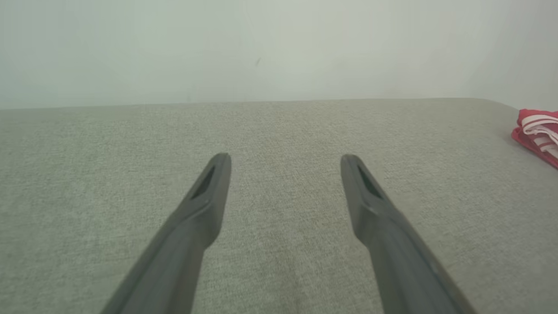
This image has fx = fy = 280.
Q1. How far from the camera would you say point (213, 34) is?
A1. 0.436 m.

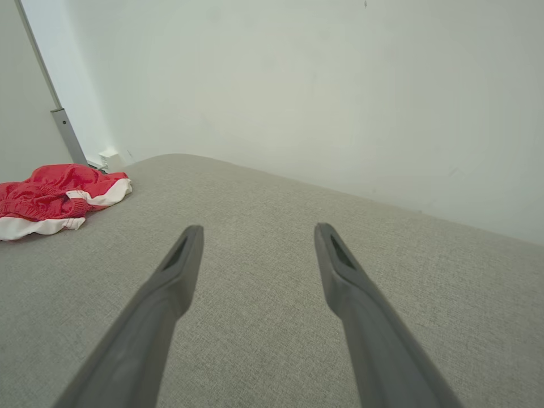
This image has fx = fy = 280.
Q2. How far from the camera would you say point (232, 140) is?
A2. 0.726 m.

